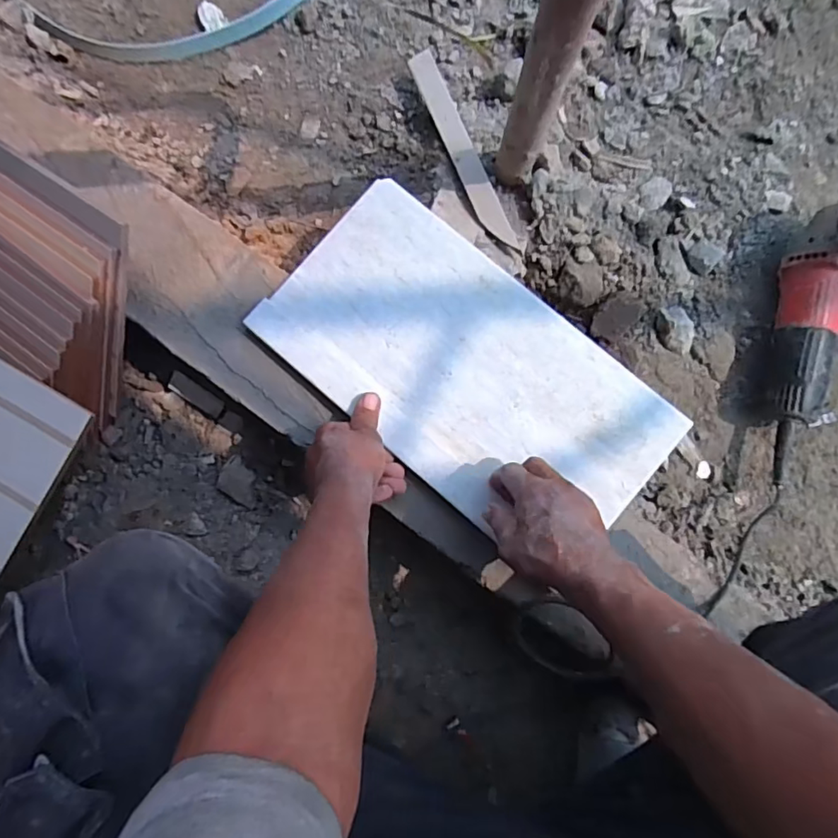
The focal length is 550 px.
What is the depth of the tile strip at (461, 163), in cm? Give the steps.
Edges: (417, 53), (507, 246)
Real size: about 25.1 cm
Size in pixels = sqrt((507 - 417)^2 + (246 - 53)^2) = 213 px
Distance from the camera = focal length * real size / size in pixels = 550 * 25.1 / 213 = 64.8 cm
